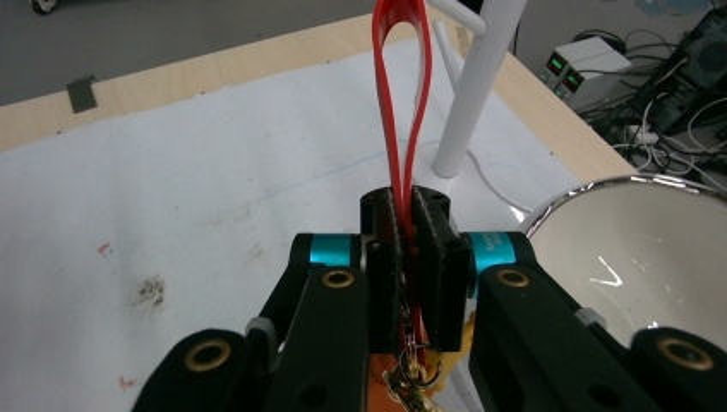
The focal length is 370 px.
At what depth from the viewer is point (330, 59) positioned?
41.5 centimetres

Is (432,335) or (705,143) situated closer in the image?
(432,335)

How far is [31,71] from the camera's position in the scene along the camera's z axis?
1.288 meters

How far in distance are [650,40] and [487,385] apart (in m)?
2.075

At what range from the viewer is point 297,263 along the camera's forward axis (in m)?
0.085

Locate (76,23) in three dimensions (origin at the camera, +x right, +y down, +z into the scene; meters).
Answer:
(-1.117, -0.710, 1.442)

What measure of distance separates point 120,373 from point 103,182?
152 mm

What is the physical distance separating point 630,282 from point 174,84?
0.427 metres

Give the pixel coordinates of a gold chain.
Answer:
[410,378]

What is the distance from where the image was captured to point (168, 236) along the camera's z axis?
27.3 centimetres

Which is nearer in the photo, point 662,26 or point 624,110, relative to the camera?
point 624,110

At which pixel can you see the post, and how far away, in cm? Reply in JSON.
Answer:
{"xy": [475, 95], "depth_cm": 22.4}

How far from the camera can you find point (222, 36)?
4.714ft

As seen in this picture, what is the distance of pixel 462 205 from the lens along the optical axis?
281mm

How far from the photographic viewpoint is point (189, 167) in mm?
307

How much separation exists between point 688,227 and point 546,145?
18.2cm

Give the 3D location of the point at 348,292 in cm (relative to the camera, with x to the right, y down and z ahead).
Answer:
(-0.3, 1.5, 6.6)

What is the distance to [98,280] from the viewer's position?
9.95 inches

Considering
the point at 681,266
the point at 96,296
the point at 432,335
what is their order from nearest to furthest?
the point at 432,335 → the point at 681,266 → the point at 96,296
